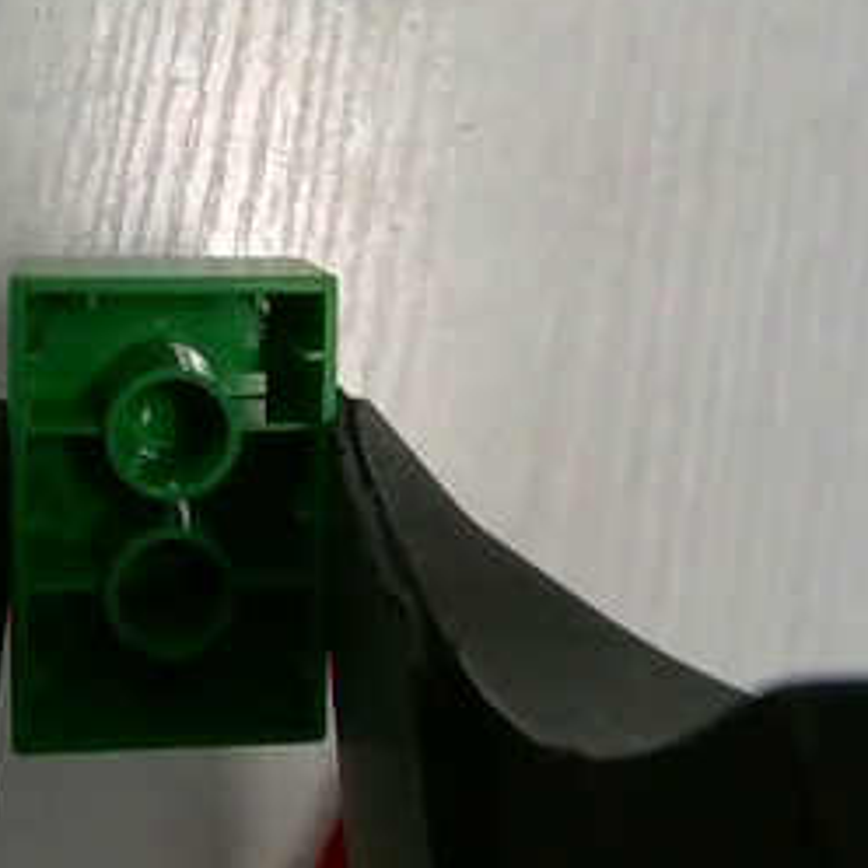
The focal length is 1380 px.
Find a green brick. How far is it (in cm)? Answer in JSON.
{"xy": [173, 383], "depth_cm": 13.5}
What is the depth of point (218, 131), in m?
0.188
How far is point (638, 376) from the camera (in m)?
0.199
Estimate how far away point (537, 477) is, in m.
0.196
